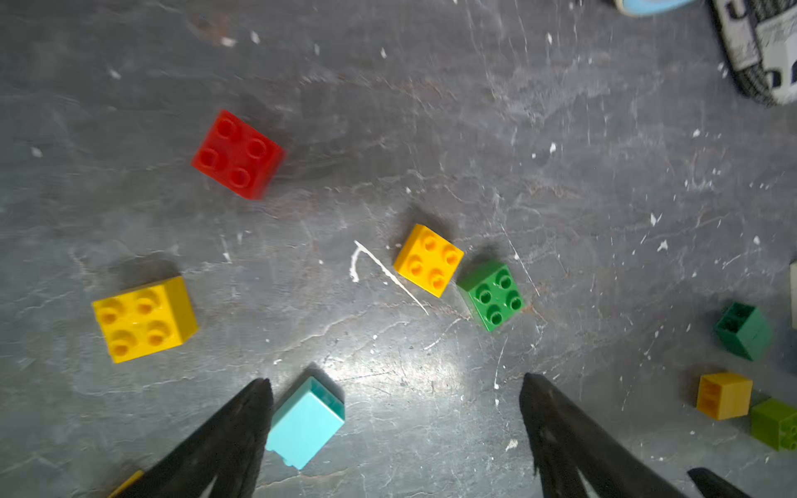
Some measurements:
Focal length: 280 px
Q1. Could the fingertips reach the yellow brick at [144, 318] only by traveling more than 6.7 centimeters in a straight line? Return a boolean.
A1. True

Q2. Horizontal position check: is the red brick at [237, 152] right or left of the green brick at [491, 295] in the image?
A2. left

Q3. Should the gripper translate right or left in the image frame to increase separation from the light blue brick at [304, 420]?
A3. right

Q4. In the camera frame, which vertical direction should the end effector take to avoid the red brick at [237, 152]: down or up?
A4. down

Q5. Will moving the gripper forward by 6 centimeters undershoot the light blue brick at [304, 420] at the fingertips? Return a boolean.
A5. False

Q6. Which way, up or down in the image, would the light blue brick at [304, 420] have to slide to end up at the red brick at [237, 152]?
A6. up

